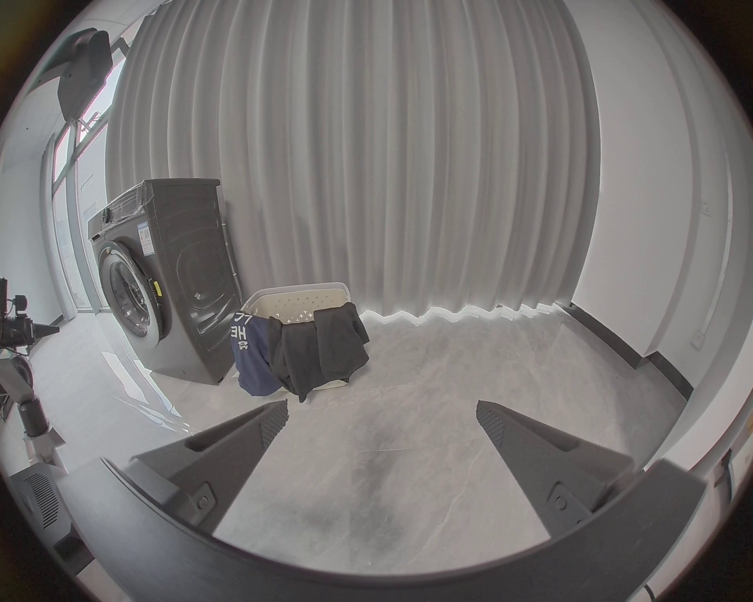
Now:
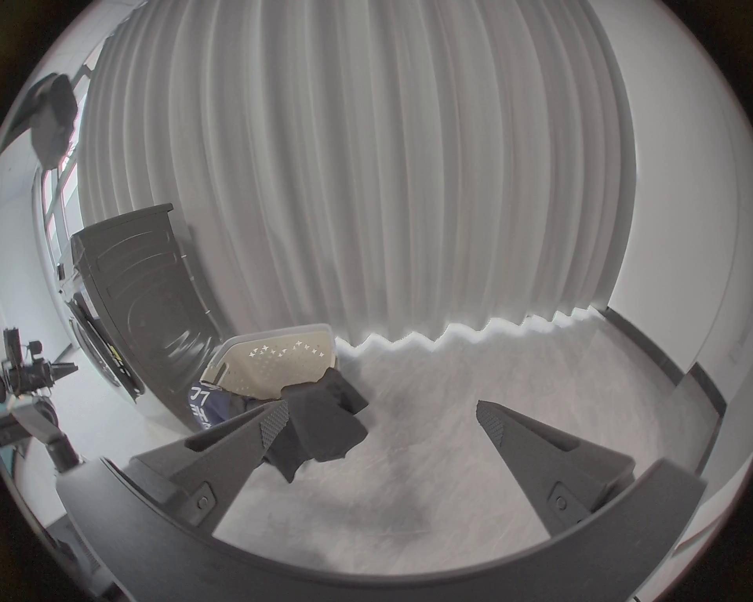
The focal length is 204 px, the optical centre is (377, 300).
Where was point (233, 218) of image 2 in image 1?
[268, 201]
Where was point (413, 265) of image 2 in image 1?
[406, 252]
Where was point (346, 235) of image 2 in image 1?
[357, 224]
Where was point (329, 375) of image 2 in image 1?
[348, 305]
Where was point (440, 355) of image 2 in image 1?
[423, 327]
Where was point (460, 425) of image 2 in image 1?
[438, 373]
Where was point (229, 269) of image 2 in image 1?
[254, 244]
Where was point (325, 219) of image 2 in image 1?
[343, 210]
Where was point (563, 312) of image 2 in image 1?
[529, 305]
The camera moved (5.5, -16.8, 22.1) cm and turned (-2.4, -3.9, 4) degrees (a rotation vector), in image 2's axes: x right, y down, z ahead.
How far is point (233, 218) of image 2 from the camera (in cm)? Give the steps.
In image 1: (268, 201)
Lens distortion: too large to triangulate
Estimated depth ≈ 67.2 cm
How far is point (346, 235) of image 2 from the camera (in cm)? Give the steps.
In image 1: (357, 224)
Lens distortion: small
Corrected for the turn = (357, 224) rotated by (2.4, 3.9, -4) degrees = (365, 216)
Parallax in x = 365 − 346 = 19 px
Pixels from centre = 365 − 377 = -12 px
Depth = (focal length × move right − pixels from centre × move ahead) ÷ parallax = (204 × 5.5 − (-12) × 22.1) ÷ 19 = (1122 − (-265.2)) ÷ 19 = 1387.2 ÷ 19 = 73.0 cm
